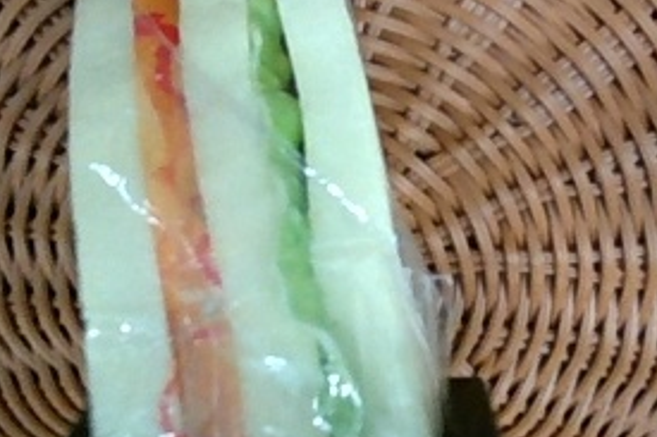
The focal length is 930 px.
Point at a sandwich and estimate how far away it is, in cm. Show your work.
Location: (237, 242)
Opposite edges: (83, 320), (436, 294)
Apparent size = √((436 − 83)² + (320 − 294)²) = 354 px
Actual size ≈ 5.5 cm
Depth = focal length × actual size / apparent size = 930 × 5.5 / 354 = 14.4 cm
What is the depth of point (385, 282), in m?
0.15
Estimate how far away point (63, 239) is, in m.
0.20
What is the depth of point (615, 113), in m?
0.19
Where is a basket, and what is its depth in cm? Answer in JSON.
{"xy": [651, 8], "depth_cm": 18.8}
